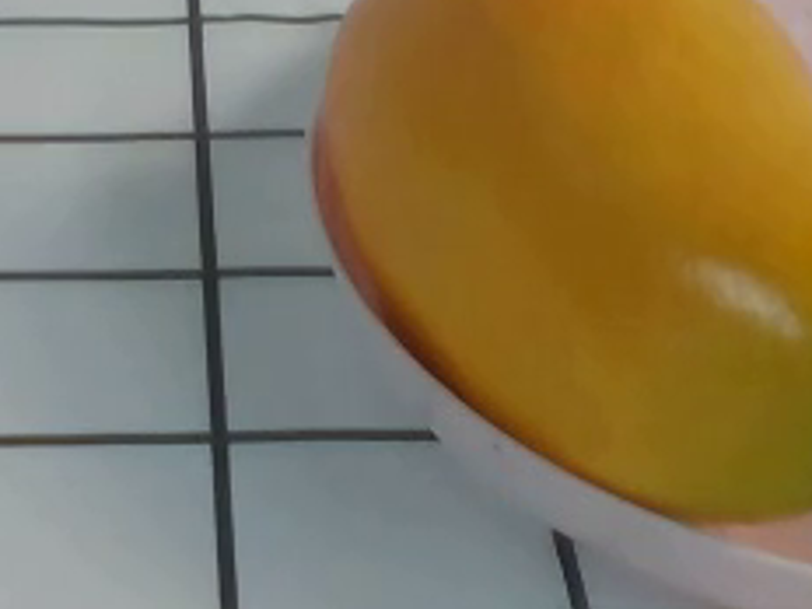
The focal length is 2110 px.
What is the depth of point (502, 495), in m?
0.307
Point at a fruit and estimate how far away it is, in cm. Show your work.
Position in the image: (600, 194)
Opposite edges: (441, 376), (809, 80)
Apparent span = √((809 − 441)² + (376 − 80)²) = 472 px
Real span ≈ 6.2 cm
Depth = focal length × real span ÷ apparent span = 2110 × 6.2 ÷ 472 = 27.7 cm
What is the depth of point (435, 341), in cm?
29.3
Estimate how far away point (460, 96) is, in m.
0.288
